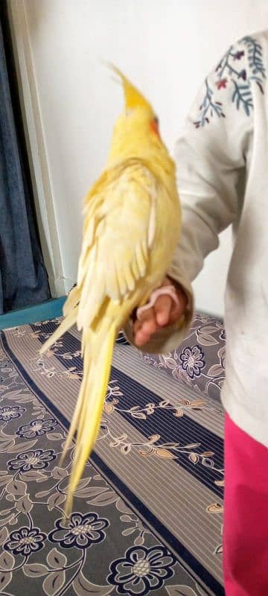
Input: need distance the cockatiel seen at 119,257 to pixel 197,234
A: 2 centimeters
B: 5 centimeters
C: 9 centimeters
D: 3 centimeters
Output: C
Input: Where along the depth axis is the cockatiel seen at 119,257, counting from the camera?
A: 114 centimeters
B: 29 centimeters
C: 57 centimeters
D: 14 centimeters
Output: C
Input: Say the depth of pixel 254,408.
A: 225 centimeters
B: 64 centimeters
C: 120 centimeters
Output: B
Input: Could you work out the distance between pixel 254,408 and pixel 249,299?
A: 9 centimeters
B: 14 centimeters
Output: A
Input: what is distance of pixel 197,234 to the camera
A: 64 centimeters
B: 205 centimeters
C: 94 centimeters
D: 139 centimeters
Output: A
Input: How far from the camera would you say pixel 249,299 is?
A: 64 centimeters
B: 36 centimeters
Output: A
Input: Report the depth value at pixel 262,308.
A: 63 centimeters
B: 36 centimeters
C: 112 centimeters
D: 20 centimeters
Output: A
